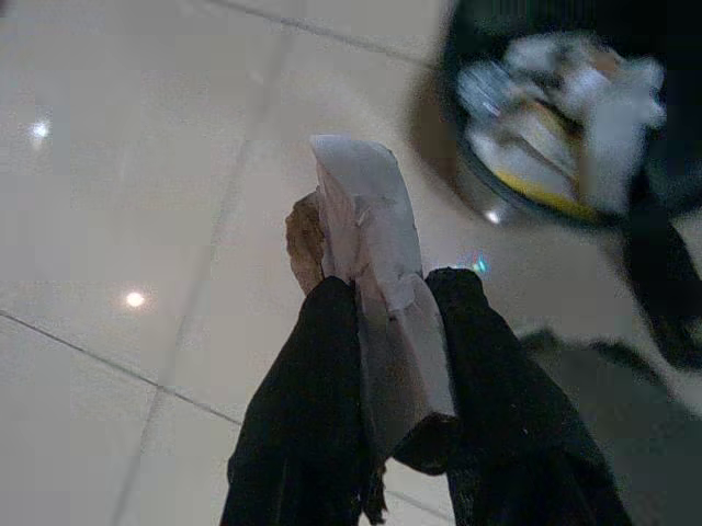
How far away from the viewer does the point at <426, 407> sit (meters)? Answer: 0.062 meters from the camera.
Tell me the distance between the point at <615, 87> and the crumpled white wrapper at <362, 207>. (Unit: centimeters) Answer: Close to 44.0 centimeters.
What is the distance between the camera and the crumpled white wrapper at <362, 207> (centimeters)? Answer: 9.4 centimeters from the camera.
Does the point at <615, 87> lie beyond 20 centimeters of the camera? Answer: Yes
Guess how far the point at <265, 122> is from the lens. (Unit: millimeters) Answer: Estimated at 630 millimeters.
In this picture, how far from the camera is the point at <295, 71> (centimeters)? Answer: About 62.2 centimeters.
